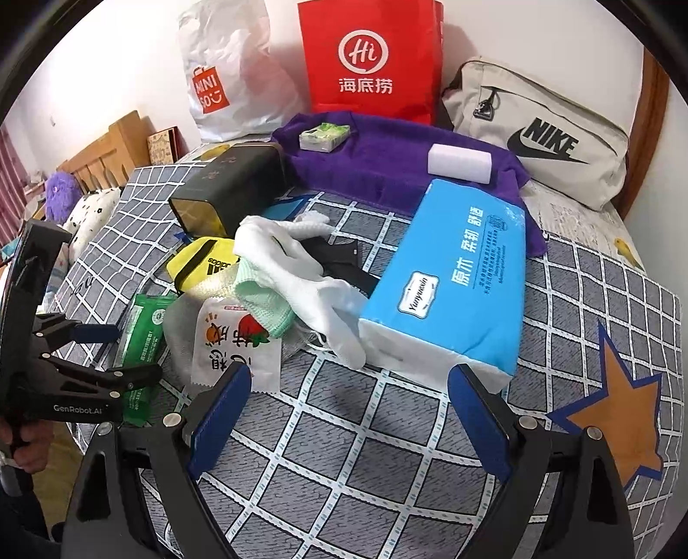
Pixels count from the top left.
How do the small green packet @ column 324, row 137 and pixel column 346, row 233 compare, which is closer to the camera?
(1) pixel column 346, row 233
(2) the small green packet @ column 324, row 137
1
how far apart the small green packet @ column 324, row 137 and the white block @ column 459, row 163
(1) 10.3 cm
(2) 19.3 cm
2
Which is further off, the white block @ column 459, row 163 or pixel column 469, row 224?
(1) the white block @ column 459, row 163
(2) pixel column 469, row 224
1
Pixel column 376, row 315 vs pixel column 552, row 450: how much deeper into the scene is the first?
(1) 5.6 cm
(2) 8.5 cm
2
